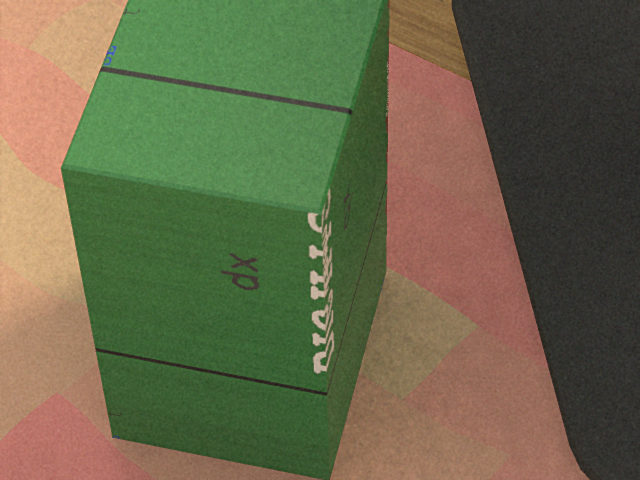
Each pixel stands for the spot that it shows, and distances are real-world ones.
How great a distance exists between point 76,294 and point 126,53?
0.419 feet

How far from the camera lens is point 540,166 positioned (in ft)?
2.052

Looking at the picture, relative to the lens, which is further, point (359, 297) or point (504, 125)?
point (504, 125)

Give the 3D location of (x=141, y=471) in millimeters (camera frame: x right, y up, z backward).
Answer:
(-50, -65, -576)

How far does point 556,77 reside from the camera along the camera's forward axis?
0.647 m

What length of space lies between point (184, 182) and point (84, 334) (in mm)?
136

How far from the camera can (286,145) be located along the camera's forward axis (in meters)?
0.486

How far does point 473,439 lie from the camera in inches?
22.85

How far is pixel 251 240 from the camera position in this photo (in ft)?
1.605

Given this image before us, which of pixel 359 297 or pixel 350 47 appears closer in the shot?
pixel 350 47

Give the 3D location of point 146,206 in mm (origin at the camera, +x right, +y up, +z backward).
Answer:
(-41, 8, -488)

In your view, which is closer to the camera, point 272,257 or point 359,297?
point 272,257

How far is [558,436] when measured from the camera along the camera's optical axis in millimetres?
581

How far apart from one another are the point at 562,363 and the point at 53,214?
164 millimetres

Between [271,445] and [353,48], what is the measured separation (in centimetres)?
12.2

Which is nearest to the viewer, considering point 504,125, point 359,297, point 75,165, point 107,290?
point 75,165

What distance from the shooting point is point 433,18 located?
0.676 meters

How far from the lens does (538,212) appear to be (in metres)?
0.615

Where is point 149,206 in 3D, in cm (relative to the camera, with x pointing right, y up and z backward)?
(-4.0, 0.8, -48.8)

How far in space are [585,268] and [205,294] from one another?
13.9 cm

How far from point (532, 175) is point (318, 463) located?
0.389ft

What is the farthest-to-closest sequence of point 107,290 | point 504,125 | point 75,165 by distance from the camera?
point 504,125
point 107,290
point 75,165

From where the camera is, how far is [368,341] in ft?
1.972
